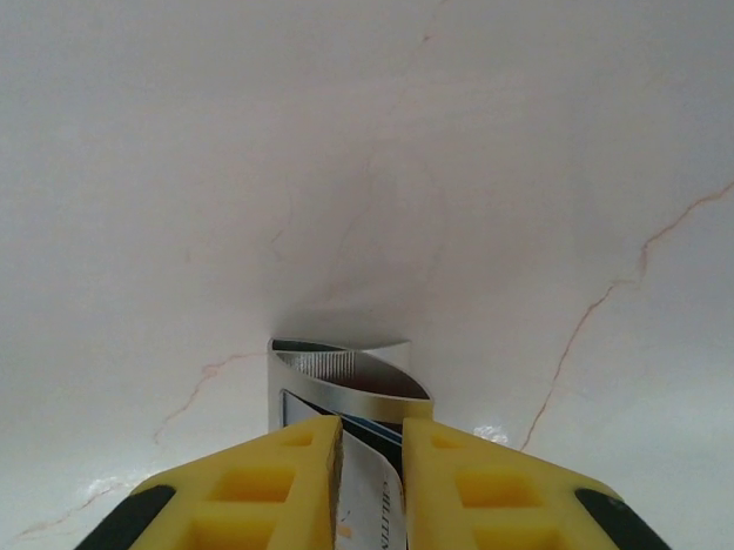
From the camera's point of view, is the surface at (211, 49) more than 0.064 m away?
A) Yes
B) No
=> A
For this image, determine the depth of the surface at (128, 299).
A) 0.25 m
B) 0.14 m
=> B
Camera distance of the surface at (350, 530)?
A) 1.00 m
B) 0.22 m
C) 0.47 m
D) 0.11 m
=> D
